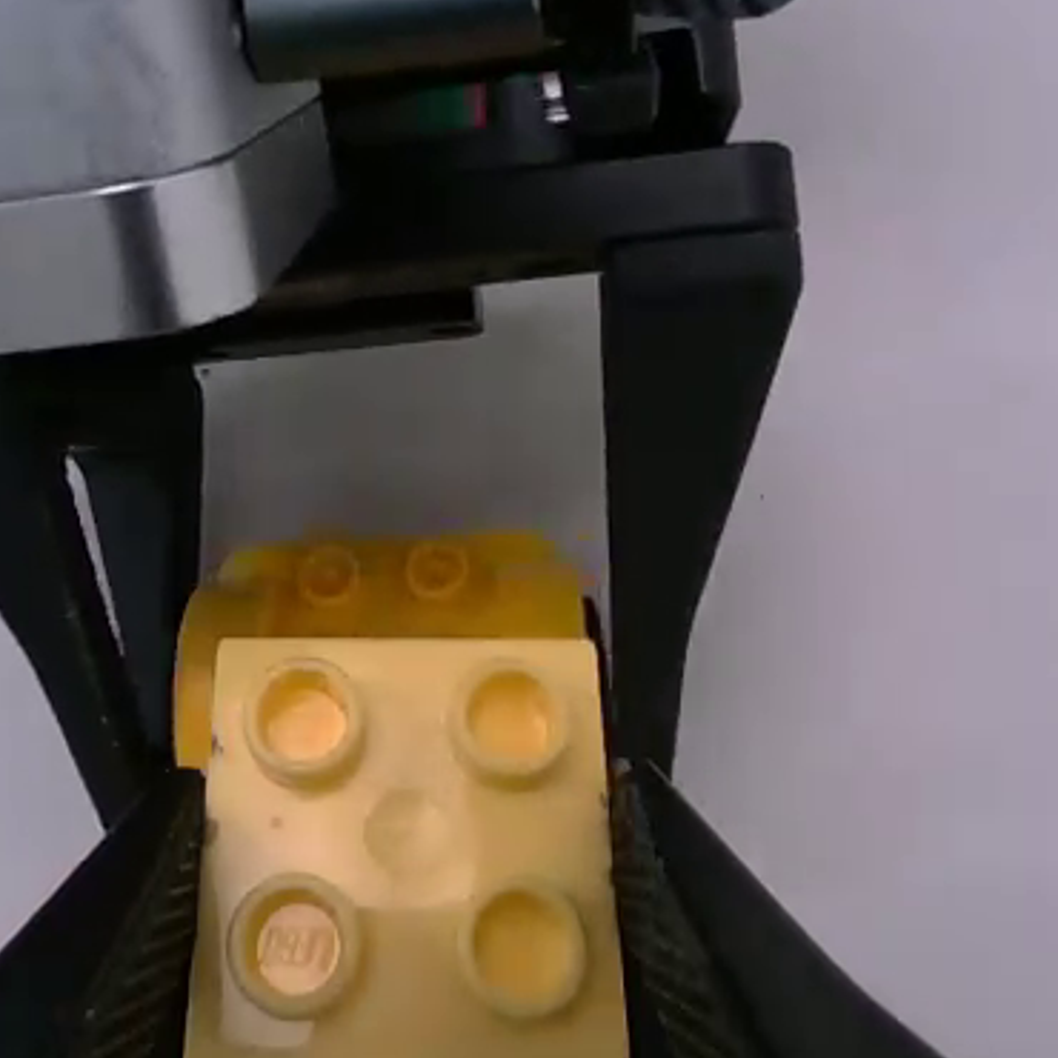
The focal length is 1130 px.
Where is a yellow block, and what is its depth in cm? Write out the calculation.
Pixel: (404, 905)
Opposite edges: (204, 863), (610, 863)
Size in pixels = 610 - 204 = 406 px
Physical size ≈ 3.1 cm
Distance = focal length · physical size / size in pixels = 1130 · 3.1 / 406 = 8.6 cm
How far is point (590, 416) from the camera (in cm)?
20.2
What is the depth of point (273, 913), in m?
0.08
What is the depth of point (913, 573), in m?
0.18
